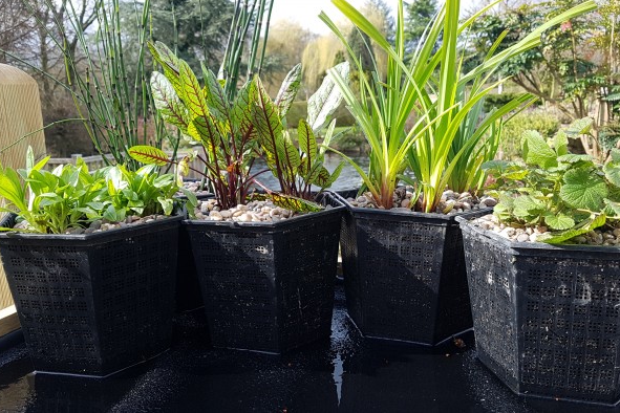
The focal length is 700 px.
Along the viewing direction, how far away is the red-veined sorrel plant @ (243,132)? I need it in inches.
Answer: 25 in, roughly.
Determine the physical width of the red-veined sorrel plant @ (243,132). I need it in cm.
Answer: It's about 18 cm across.
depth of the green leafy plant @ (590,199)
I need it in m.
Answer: It's roughly 0.52 m from the lens.
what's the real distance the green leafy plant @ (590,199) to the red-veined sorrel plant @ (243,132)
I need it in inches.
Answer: It comes to 12 in.
